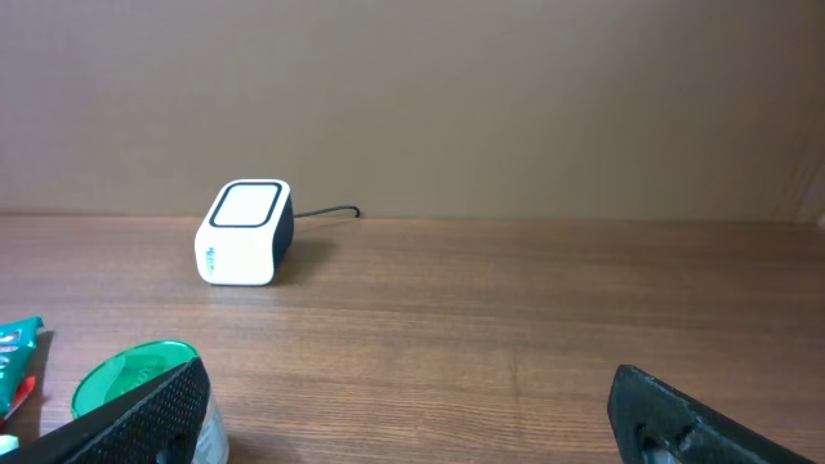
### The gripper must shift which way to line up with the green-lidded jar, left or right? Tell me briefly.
Left, no doubt.

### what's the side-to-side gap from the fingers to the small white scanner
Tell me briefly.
Maybe 184 millimetres left.

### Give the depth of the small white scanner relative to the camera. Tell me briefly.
About 465 millimetres.

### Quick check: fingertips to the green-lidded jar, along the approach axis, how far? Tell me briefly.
About 122 millimetres.

